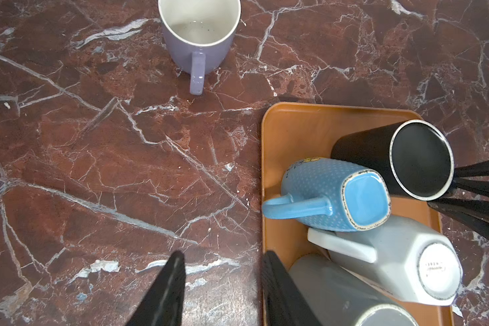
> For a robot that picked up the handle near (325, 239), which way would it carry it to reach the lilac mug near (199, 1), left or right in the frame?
left
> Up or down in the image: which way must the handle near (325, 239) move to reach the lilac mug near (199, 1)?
up
